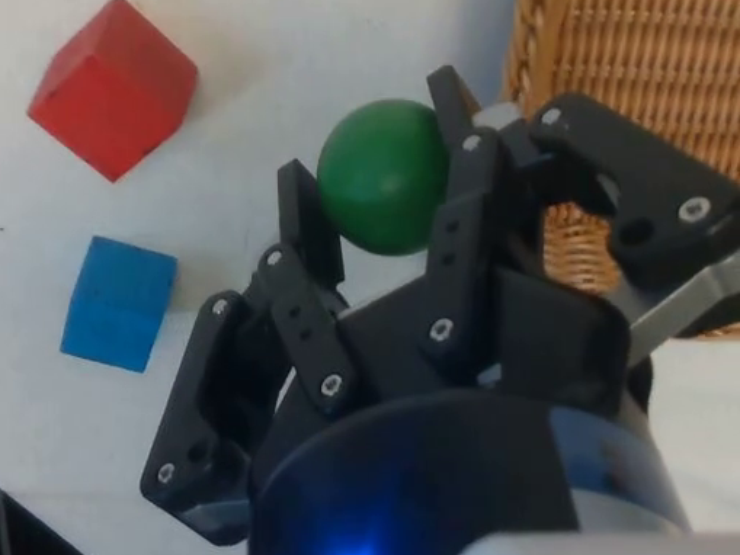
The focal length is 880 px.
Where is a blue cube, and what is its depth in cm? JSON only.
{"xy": [121, 298], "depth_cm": 47.1}
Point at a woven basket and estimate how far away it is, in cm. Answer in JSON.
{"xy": [628, 16], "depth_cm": 36.5}
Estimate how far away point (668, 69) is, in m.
0.38
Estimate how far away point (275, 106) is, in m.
0.43
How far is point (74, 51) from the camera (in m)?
0.39
